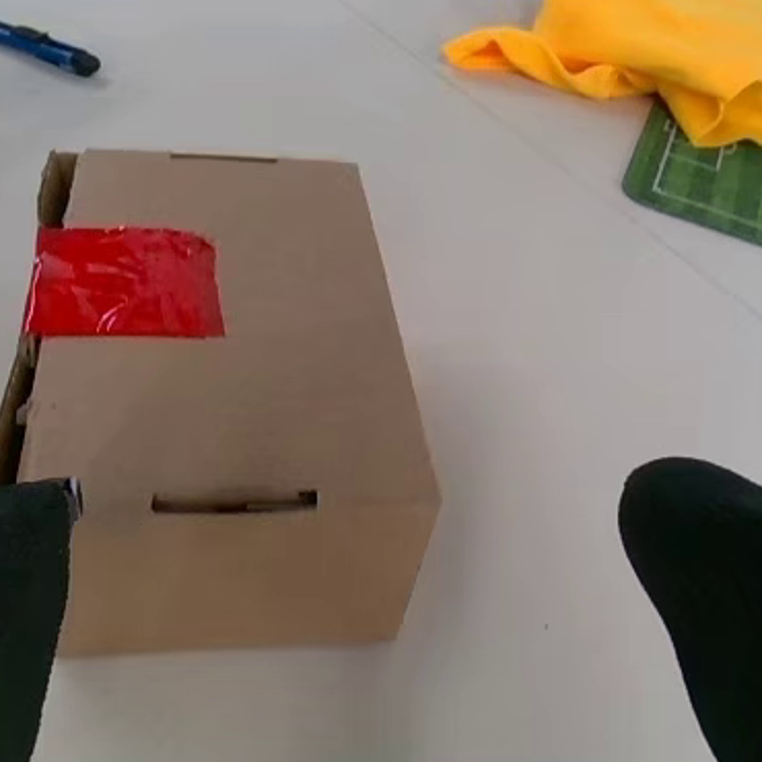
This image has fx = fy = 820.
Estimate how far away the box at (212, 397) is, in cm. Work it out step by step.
True size ~ 9.0 cm
Endpoints: (1, 406), (411, 389)
Size in the image = sqrt((411 - 1)**2 + (406 - 389)**2) = 410 px
Depth = focal length * true size / size in the image = 820 * 9.0 / 410 = 18.0 cm
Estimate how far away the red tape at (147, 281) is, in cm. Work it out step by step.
True size ~ 4.4 cm
Endpoints: (32, 280), (215, 283)
Size in the image = sqrt((215 - 32)**2 + (283 - 280)**2) = 183 px
Depth = focal length * true size / size in the image = 820 * 4.4 / 183 = 19.7 cm
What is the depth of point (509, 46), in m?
0.45
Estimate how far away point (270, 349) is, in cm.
19.1
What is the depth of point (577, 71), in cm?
46.1
